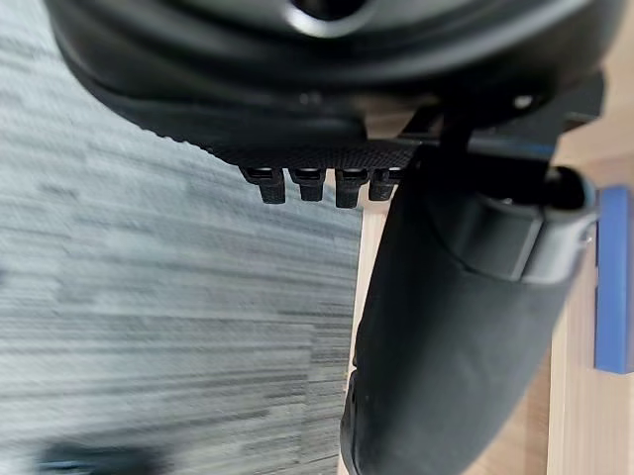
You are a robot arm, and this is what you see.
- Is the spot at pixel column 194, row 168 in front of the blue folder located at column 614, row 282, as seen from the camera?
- No.
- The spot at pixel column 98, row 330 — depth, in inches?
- It's 20 inches away.
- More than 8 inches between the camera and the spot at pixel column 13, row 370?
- Yes.
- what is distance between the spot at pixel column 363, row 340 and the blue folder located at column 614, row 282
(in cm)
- Straight line: 61 centimetres.
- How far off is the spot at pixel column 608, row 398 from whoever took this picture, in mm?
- 522 millimetres.
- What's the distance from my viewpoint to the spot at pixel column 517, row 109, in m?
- I'd estimate 0.05 metres.
